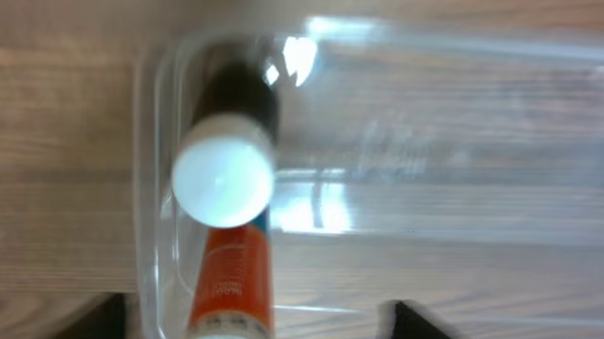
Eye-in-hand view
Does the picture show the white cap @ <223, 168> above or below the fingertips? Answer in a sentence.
In the picture, the white cap @ <223, 168> is above the fingertips.
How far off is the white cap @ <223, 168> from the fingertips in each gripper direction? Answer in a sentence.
Relative to the jaws and in their own frame, the white cap @ <223, 168> is 0.8 centimeters to the left, 2.4 centimeters up and 3.0 centimeters forward.
